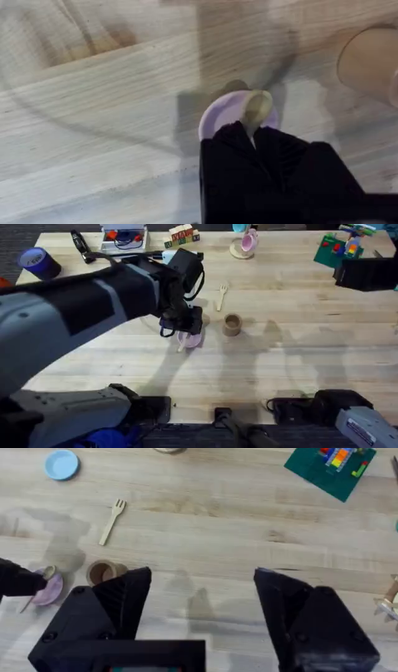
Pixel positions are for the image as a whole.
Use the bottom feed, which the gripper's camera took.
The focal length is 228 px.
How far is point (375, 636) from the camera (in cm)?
45.0
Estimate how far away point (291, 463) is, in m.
0.53
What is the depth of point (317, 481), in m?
0.52
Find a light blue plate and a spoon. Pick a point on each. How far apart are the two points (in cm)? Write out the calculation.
Light blue plate: at (61, 464), depth: about 53.7 cm
Spoon: at (49, 573), depth: about 46.8 cm
Gap across the image: about 25.3 cm
Depth gap = 53.7 - 46.8 = 6.9 cm
Total distance = sqrt(gap across the image^2 + depth gap^2) = sqrt(25.3^2 + 6.9^2) = 26.2 cm
